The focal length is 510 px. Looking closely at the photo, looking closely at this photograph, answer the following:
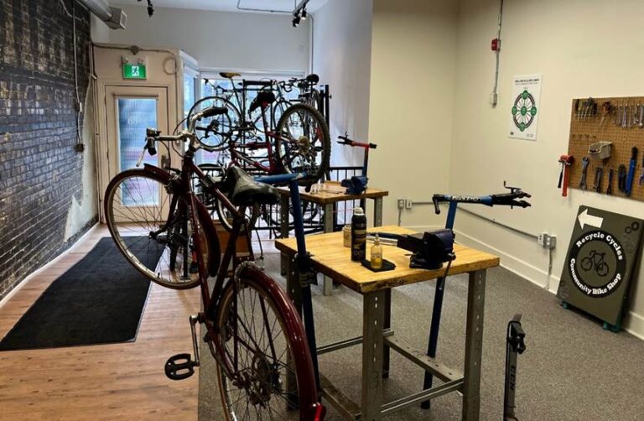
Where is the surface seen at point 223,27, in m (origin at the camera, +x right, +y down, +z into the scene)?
(-1.49, -2.77, 7.69)

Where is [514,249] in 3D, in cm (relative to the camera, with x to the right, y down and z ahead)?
(170, 34, 449)

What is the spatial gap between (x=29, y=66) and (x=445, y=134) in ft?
12.9

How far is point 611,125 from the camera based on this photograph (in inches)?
134

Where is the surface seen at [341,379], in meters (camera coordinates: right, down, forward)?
(0.10, 0.87, 2.61)

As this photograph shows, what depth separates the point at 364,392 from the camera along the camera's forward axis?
5.77 ft

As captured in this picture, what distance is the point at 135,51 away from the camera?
6.02m

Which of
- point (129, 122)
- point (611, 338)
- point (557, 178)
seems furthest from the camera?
point (129, 122)

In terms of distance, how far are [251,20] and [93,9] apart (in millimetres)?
2967

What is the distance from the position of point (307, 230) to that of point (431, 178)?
146cm

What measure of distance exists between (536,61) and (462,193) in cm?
158

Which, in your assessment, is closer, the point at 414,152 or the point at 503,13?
the point at 503,13

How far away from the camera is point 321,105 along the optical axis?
20.4 feet

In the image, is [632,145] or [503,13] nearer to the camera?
[632,145]

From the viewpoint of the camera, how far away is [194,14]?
7.55 meters

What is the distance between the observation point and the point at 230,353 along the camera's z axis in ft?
6.72

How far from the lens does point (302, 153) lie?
14.4ft

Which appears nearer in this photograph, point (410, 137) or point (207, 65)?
point (410, 137)

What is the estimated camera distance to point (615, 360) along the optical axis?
2875mm

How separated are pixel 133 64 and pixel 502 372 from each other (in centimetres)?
531

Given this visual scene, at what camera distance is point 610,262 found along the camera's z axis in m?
3.37

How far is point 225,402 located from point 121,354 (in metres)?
1.03

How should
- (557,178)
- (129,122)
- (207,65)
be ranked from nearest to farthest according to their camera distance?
(557,178) < (129,122) < (207,65)
